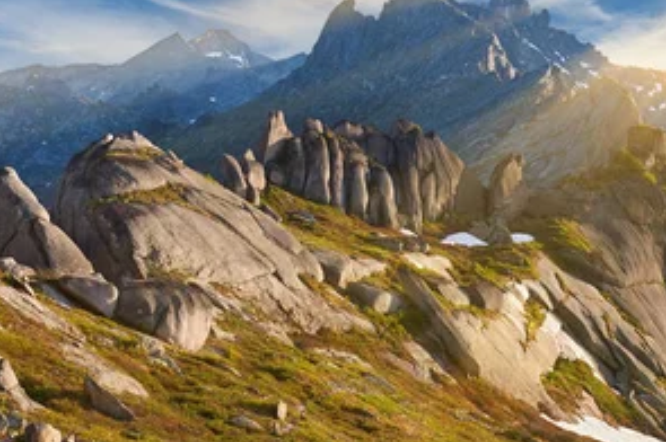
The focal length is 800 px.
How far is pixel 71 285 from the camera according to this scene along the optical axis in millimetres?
63656

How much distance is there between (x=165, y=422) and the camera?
45.5 meters

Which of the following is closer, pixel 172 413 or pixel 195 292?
pixel 172 413

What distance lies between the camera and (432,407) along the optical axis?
7346 centimetres

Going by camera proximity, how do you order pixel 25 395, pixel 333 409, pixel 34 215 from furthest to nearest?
1. pixel 34 215
2. pixel 333 409
3. pixel 25 395

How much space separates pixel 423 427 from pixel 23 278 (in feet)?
108

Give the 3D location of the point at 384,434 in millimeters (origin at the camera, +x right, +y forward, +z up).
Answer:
(3751, 57537, -15467)

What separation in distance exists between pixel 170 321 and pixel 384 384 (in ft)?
70.2

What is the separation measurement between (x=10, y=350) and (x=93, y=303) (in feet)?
54.4

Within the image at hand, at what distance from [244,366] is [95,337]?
41.9 ft

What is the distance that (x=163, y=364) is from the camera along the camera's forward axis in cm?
5573

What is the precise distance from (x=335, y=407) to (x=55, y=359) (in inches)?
846

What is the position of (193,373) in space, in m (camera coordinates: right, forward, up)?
(-9.87, 56.43, -10.80)

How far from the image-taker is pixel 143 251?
76.2 m

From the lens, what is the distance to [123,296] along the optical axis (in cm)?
6386

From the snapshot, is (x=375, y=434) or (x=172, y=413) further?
(x=375, y=434)

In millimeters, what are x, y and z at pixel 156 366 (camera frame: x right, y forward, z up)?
(-12084, 54982, -10051)

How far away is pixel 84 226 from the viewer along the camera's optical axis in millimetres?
79210

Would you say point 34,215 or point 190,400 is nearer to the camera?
point 190,400

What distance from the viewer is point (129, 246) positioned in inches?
2986

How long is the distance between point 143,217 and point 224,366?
81.9 ft

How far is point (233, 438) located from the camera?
4604cm

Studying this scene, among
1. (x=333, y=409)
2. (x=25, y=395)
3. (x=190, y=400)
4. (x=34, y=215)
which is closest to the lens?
(x=25, y=395)
